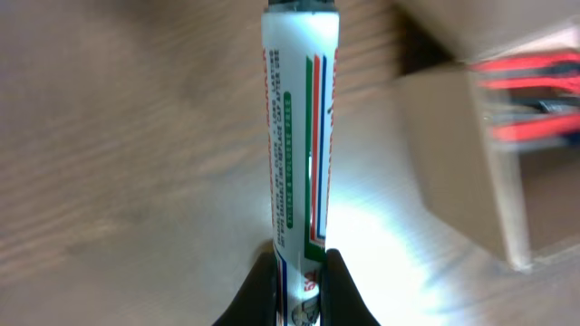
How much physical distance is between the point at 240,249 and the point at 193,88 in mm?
153

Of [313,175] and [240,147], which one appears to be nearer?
[313,175]

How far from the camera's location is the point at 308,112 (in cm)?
6.3

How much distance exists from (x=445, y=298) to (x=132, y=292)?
0.32 metres

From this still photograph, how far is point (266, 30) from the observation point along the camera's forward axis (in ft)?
0.20

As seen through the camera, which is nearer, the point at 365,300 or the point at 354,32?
the point at 354,32

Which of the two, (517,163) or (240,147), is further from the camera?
(517,163)

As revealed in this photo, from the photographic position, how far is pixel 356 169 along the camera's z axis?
10.99 inches

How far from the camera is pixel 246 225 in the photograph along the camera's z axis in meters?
0.28

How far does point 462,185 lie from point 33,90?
0.34 metres

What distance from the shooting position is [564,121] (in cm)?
27.6

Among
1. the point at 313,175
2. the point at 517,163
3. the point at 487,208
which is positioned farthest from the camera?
the point at 517,163

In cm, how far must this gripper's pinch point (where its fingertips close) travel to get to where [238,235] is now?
19.1

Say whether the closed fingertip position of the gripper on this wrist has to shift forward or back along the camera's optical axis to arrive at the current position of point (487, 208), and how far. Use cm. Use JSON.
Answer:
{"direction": "forward", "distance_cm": 10.8}

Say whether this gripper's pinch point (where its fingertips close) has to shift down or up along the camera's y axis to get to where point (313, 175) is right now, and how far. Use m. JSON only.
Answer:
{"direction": "up", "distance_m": 0.031}

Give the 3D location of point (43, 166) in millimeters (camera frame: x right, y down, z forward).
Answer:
(-207, 2, 243)

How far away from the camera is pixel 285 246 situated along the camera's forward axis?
77 mm

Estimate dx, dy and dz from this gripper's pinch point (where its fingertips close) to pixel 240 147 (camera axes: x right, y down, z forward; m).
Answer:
(-0.044, -0.048, 0.166)

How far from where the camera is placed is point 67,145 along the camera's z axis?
0.794 feet

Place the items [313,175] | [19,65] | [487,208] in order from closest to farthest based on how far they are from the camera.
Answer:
[313,175]
[487,208]
[19,65]

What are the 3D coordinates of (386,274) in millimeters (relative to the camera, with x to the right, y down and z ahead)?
(99, 117, 307)

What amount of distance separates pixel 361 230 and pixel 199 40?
0.23 metres

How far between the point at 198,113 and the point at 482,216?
236mm

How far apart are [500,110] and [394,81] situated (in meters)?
0.10

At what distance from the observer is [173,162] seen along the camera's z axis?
0.26 meters

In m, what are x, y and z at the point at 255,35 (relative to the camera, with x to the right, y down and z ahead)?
(-0.030, -0.106, 0.244)

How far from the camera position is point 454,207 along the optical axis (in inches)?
9.70
